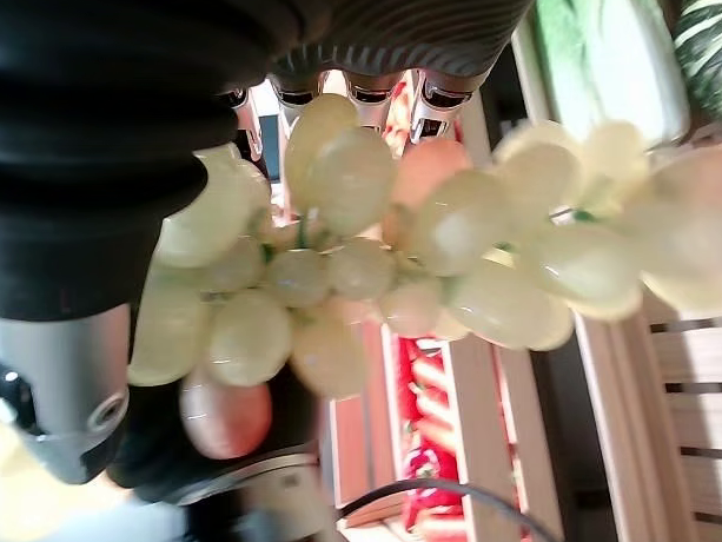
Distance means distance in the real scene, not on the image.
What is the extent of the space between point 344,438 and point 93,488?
0.62 metres

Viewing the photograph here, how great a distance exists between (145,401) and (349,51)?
0.374 feet

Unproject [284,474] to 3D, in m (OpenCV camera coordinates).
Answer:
(-0.030, 0.080, 0.143)

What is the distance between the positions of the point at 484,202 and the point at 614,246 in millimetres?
41

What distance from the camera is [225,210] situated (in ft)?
0.29

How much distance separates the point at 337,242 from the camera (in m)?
0.10

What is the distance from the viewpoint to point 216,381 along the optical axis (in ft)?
0.36

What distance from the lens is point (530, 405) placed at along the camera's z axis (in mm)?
444

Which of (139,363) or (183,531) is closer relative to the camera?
(139,363)

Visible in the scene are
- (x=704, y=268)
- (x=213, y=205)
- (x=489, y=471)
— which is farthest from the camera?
(x=489, y=471)

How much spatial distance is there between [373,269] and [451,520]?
50.1 cm

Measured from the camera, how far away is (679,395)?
47.5 centimetres

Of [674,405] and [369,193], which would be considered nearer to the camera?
[369,193]

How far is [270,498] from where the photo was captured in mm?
141

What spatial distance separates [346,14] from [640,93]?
51.0 centimetres

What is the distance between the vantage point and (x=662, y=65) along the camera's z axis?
425 mm

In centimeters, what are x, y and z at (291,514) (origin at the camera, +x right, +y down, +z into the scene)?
(-2.7, 9.5, 14.2)

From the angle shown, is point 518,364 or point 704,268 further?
point 518,364

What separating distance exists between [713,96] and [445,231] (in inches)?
19.60

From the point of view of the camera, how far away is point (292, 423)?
0.439 feet

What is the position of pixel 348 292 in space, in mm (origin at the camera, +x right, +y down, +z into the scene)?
(-3, 6, 94)

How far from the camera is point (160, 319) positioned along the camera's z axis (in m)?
0.09

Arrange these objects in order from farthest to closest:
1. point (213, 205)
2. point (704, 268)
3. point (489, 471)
point (489, 471)
point (704, 268)
point (213, 205)
